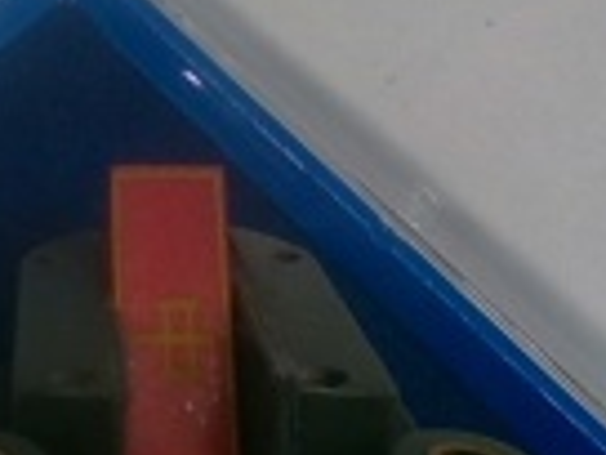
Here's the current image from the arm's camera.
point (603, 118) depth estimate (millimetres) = 170
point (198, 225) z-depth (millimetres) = 94
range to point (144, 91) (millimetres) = 139
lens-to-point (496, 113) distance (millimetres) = 167
